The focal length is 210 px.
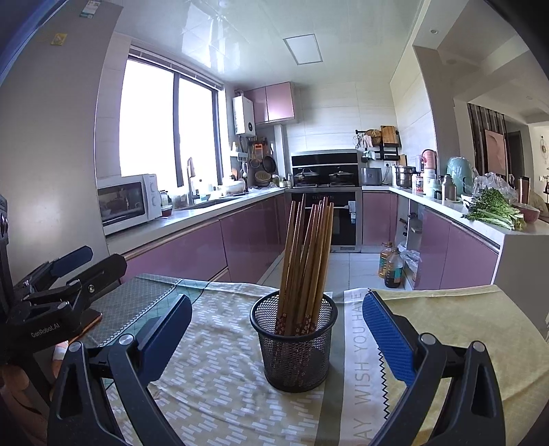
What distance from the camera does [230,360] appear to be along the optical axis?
0.807 feet

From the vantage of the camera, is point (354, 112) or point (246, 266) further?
point (354, 112)

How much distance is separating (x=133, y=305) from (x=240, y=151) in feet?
7.748

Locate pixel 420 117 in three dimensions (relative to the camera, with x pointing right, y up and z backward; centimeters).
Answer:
(134.1, 112.3, -138.2)

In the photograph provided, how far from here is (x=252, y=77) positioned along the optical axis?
6.614ft

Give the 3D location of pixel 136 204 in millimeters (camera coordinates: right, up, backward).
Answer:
(-660, 155, -831)

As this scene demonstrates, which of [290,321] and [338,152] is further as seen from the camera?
[338,152]

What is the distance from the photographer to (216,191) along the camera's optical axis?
2026mm

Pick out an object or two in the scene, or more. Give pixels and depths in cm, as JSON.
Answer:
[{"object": "patterned cloth", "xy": [220, 388], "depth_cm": 19.8}]

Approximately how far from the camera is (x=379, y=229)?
218.2 centimetres

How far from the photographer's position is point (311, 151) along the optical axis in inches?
101.04

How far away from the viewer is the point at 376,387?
0.568 ft

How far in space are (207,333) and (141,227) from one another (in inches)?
29.30

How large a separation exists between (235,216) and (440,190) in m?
1.369

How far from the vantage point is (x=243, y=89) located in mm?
2334

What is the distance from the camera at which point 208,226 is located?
1105 millimetres

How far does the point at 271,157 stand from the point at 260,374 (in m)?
2.892

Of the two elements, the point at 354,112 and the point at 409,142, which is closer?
the point at 409,142
